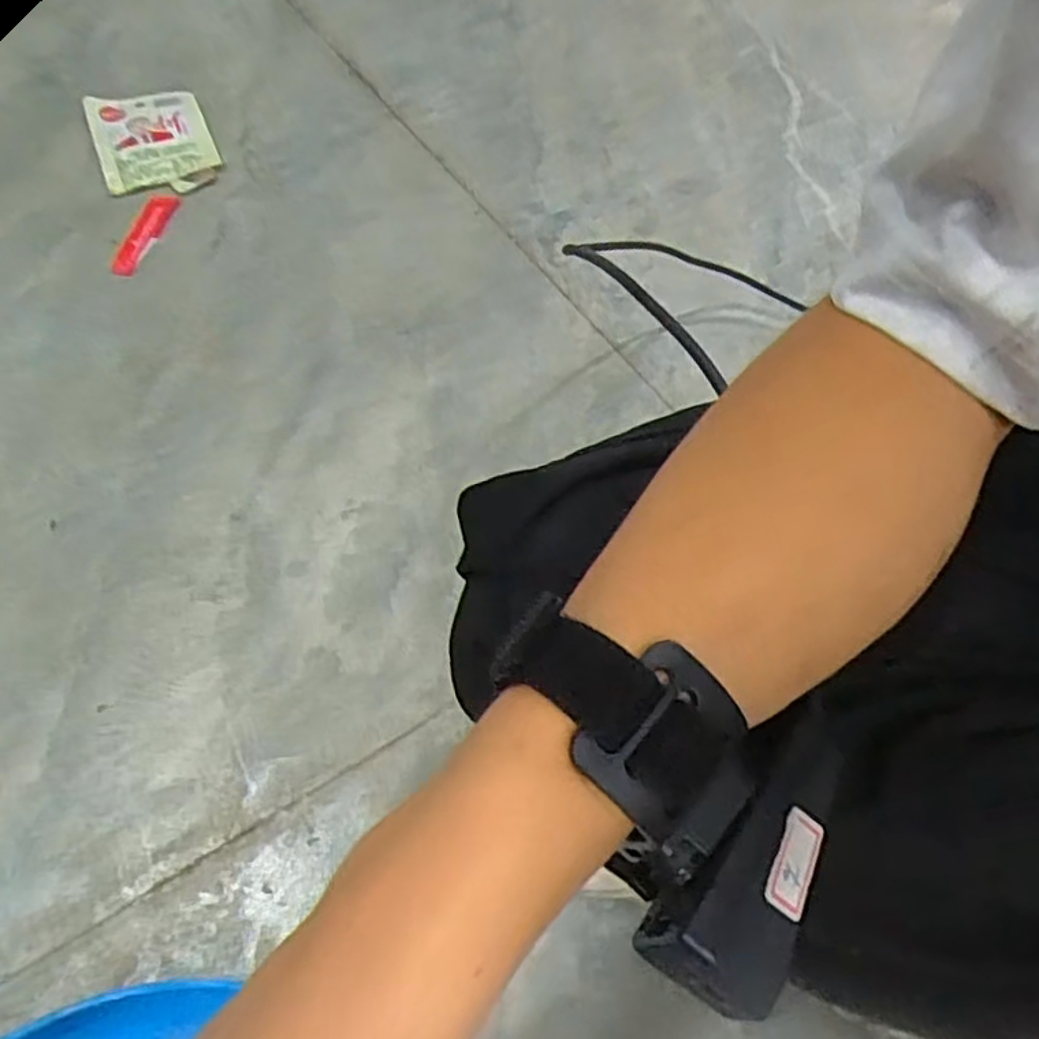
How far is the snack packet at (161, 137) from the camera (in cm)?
64.9
